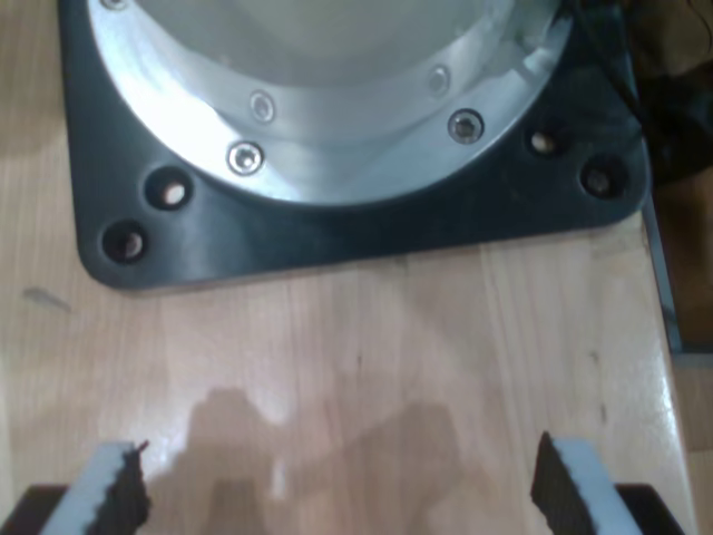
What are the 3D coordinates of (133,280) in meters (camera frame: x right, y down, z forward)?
(-0.057, 0.002, 0.172)

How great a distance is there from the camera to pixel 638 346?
6.73 inches

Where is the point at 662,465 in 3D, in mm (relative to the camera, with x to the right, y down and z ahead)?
(75, 47, 168)

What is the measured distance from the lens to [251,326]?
176 mm

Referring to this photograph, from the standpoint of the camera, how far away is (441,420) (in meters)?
0.171

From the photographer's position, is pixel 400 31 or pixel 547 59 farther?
pixel 547 59

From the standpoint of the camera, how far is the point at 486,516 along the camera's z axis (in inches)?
6.65

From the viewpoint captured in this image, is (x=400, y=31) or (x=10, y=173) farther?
(x=10, y=173)

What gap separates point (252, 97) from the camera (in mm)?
151

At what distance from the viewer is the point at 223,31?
127 mm

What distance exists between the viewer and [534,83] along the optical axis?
0.533 feet

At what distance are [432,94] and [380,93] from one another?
0.049 ft

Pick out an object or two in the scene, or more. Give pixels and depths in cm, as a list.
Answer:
- black base plate (335,234): 17.2 cm

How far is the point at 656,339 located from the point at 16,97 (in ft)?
0.587

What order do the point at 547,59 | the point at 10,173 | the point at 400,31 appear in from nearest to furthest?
1. the point at 400,31
2. the point at 547,59
3. the point at 10,173

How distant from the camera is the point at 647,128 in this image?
169mm

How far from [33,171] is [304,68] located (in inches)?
3.60

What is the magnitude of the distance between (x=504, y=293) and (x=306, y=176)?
5.8 centimetres
